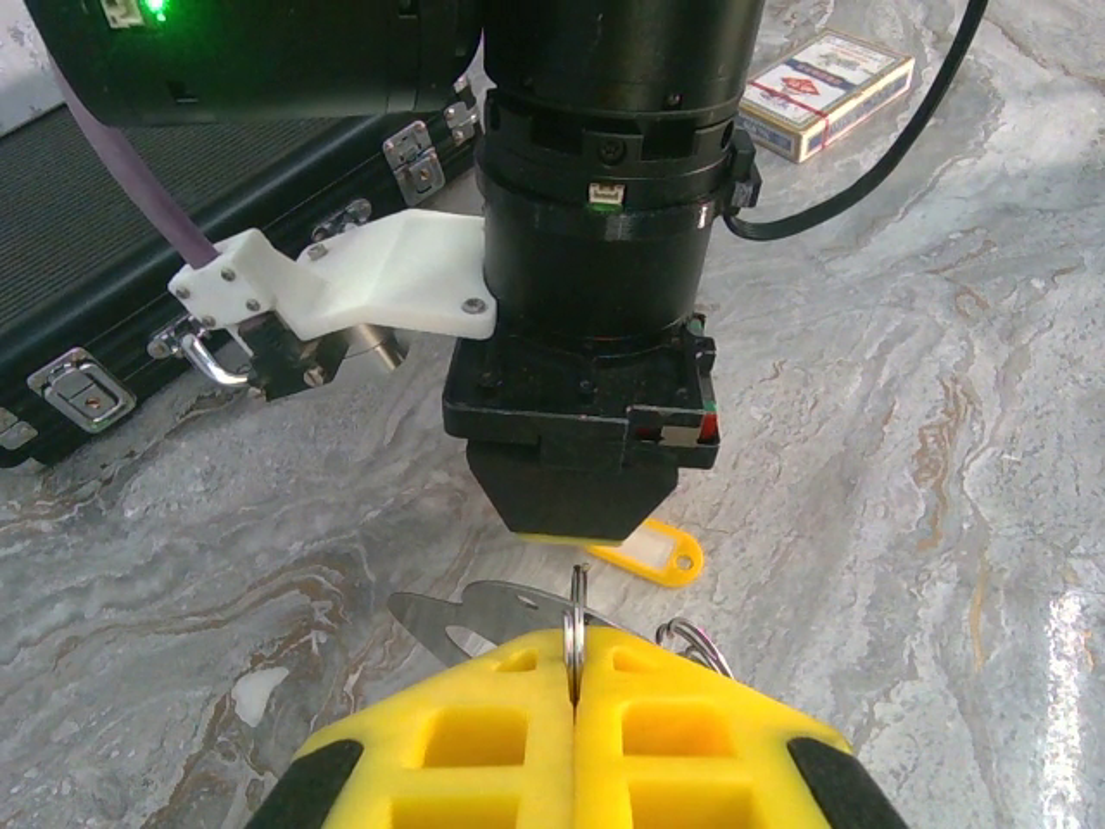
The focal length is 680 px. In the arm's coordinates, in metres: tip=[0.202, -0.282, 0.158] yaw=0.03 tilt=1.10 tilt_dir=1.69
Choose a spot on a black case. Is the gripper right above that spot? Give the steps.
Black case: pixel (87, 268)
Spot straight below the gripper: (653, 806)
Offset right in the image ≈ -0.233 m
Offset up in the image ≈ 0.207 m
Image right, in the arm's axes = (cos(yaw), sin(yaw)) = (cos(0.03), sin(0.03)) = (1.000, 0.030)
Image up, in the arm's axes = (-sin(yaw), cos(yaw)) = (-0.030, 1.000)
Move = offset right * image right + offset up * image up = -0.233 * (1.000, 0.030) + 0.207 * (-0.030, 1.000) = (-0.239, 0.200) m
New position = tip + move = (0.202, -0.282) + (-0.239, 0.200) = (-0.037, -0.082) m
Length of the move = sqrt((-0.239)^2 + 0.200^2) = 0.312 m
Lined up (within 0.02 m)? 0.312 >= 0.02, so no
